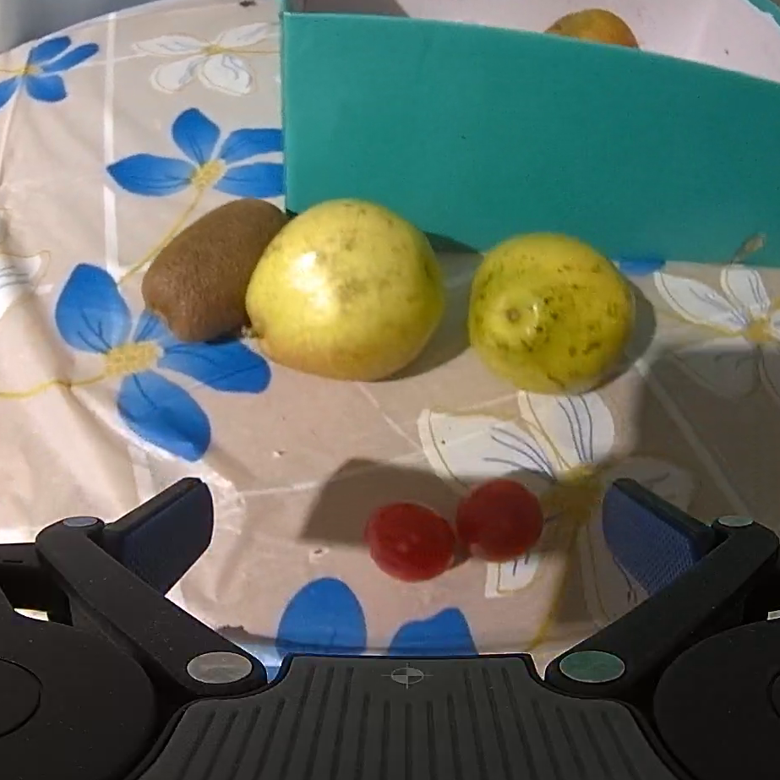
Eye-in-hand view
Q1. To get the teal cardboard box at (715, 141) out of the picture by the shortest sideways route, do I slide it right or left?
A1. right

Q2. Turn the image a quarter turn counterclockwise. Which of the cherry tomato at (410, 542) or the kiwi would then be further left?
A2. the kiwi

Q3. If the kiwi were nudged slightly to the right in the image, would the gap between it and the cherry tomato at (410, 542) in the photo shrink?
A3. yes

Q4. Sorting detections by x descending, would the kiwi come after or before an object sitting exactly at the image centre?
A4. after

